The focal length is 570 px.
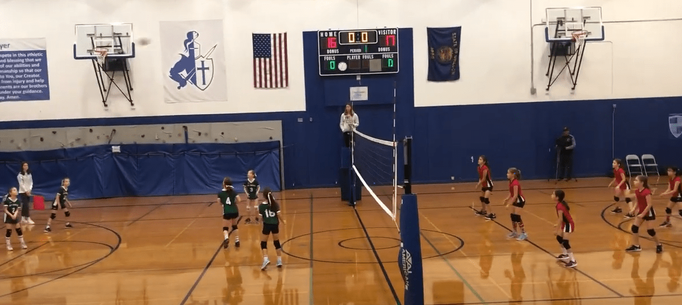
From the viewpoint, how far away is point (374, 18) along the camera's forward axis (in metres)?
23.8

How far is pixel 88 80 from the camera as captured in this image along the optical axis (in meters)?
23.6

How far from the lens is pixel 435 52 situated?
2375 centimetres

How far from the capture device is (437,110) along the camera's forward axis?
24.1m

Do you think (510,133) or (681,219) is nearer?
(681,219)

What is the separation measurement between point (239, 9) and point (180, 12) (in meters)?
2.44

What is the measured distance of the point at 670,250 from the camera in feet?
39.4

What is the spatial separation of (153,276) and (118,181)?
1308 cm

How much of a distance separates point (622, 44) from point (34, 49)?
2460 cm

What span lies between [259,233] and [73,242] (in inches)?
191

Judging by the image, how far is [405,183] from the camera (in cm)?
782

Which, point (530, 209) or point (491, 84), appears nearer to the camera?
point (530, 209)

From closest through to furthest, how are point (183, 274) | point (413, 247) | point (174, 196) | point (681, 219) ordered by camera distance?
point (413, 247) → point (183, 274) → point (681, 219) → point (174, 196)

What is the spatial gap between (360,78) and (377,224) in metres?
9.49

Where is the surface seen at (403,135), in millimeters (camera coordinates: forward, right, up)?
(24058, 2643, 713)

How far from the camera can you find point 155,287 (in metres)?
10.5

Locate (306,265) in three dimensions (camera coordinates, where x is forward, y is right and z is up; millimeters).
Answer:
(11551, -702, -2300)

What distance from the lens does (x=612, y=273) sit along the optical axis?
10.4m

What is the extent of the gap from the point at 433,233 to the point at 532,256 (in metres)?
2.99

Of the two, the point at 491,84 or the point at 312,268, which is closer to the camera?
the point at 312,268

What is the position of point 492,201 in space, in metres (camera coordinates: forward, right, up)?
(19.21, 5.11, -1.65)

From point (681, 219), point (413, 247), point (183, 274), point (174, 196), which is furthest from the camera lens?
point (174, 196)

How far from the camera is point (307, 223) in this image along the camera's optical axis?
16243mm
